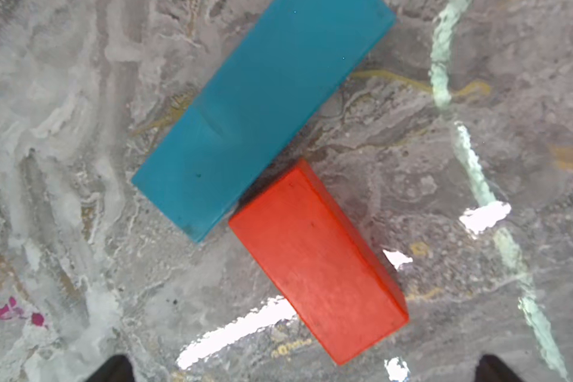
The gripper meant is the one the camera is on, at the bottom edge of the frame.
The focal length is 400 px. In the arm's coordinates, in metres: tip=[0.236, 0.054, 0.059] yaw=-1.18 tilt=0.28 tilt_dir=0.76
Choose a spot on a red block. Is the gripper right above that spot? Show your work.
Red block: pixel (316, 260)
Going straight down, the gripper lands at: (312, 294)
Error right in the picture ≈ 0.001 m
Error up in the picture ≈ 0.011 m
Picture right, in the arm's axes = (cos(yaw), sin(yaw)) = (cos(-1.18), sin(-1.18)) = (0.381, -0.925)
Picture up, in the arm's axes = (-sin(yaw), cos(yaw)) = (0.925, 0.381)
Move = error right × picture right + error up × picture up = 0.001 × (0.381, -0.925) + 0.011 × (0.925, 0.381) = (0.011, 0.003) m
New position = tip + move = (0.236, 0.054) + (0.011, 0.003) = (0.247, 0.057) m
Length of the move = √(0.011² + 0.003²) = 0.011 m
Lined up (within 0.02 m)? 0.011 < 0.02, so yes
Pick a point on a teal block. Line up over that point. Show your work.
Teal block: pixel (265, 91)
Going straight down, the gripper lands at: (312, 294)
Error right in the picture ≈ -0.014 m
Error up in the picture ≈ 0.061 m
Picture right, in the arm's axes = (cos(yaw), sin(yaw)) = (cos(-1.18), sin(-1.18)) = (0.381, -0.925)
Picture up, in the arm's axes = (-sin(yaw), cos(yaw)) = (0.925, 0.381)
Move = error right × picture right + error up × picture up = -0.014 × (0.381, -0.925) + 0.061 × (0.925, 0.381) = (0.051, 0.036) m
New position = tip + move = (0.236, 0.054) + (0.051, 0.036) = (0.287, 0.090) m
Length of the move = √(0.051² + 0.036²) = 0.062 m
Lined up already (within 0.02 m)? 0.062 ≥ 0.02, so no
